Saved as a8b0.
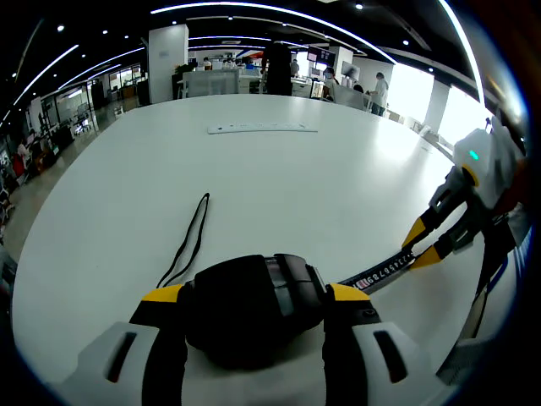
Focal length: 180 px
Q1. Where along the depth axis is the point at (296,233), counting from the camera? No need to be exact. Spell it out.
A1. Twenty centimetres

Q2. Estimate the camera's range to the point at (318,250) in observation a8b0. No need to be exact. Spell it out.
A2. Eighteen centimetres

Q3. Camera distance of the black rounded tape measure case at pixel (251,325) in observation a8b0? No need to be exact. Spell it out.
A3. Six centimetres

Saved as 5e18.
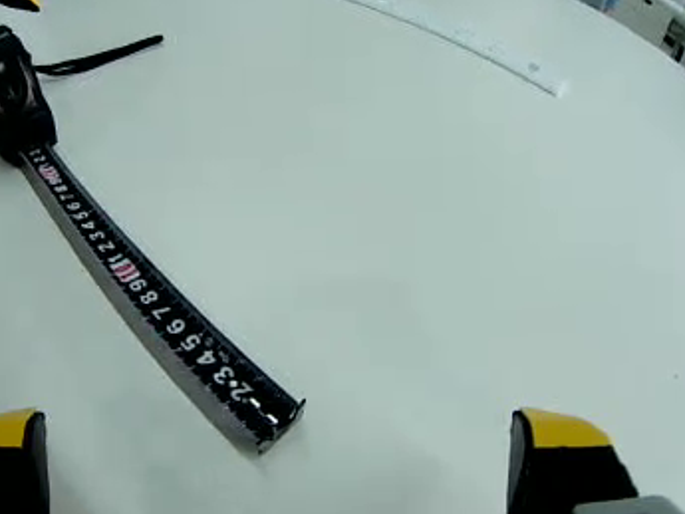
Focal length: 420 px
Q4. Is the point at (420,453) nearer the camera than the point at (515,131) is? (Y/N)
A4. Y

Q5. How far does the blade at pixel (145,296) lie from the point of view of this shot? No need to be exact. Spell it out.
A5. Seventeen centimetres

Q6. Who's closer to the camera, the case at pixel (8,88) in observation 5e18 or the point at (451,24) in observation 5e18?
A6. The case at pixel (8,88) in observation 5e18

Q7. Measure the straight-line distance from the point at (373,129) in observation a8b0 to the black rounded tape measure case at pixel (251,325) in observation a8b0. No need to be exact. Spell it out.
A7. Eighty-six centimetres

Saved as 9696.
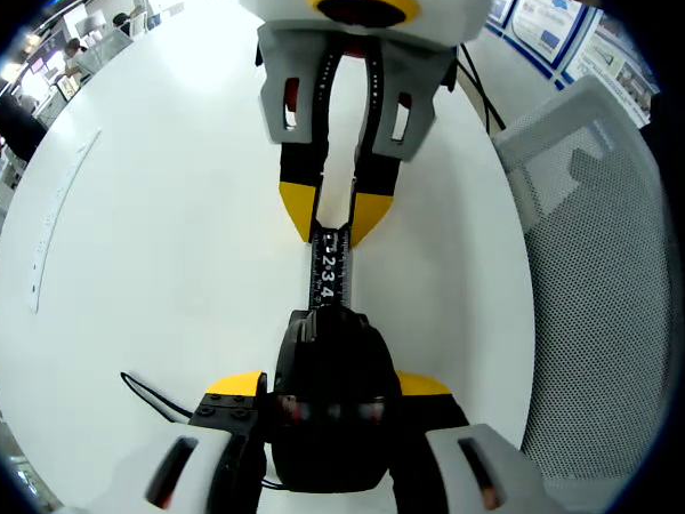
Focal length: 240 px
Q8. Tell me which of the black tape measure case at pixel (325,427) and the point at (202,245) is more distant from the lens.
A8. The point at (202,245)

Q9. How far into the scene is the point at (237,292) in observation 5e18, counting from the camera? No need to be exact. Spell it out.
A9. Nineteen centimetres

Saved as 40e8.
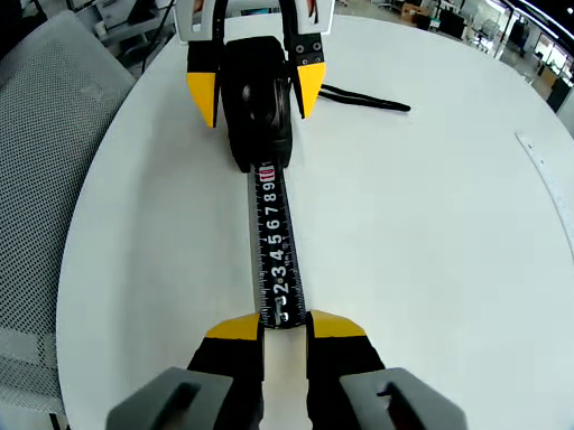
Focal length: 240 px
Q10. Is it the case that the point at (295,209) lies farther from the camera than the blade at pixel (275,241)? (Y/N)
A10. Y

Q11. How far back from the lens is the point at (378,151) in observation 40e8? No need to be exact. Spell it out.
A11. Nineteen centimetres

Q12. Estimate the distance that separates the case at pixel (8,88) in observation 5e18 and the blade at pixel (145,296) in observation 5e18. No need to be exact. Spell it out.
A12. Seventeen centimetres

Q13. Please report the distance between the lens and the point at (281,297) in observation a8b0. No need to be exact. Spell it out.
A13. Seven centimetres

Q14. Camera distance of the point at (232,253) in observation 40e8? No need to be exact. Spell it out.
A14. Fifteen centimetres

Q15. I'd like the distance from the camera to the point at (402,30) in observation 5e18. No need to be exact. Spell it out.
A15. Thirty-nine centimetres

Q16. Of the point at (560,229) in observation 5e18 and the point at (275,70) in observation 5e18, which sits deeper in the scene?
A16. The point at (275,70) in observation 5e18

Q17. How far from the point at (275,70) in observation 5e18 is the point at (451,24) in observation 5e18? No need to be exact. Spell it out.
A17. Twenty-five centimetres

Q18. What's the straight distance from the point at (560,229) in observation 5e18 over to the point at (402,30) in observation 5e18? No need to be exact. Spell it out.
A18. Twenty-seven centimetres

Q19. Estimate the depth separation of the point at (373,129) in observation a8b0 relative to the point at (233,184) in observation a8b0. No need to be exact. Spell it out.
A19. Thirty-nine centimetres

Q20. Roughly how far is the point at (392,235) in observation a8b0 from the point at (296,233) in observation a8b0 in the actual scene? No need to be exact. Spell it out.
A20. Fifteen centimetres

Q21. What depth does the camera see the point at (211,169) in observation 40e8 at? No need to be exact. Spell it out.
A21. Eighteen centimetres

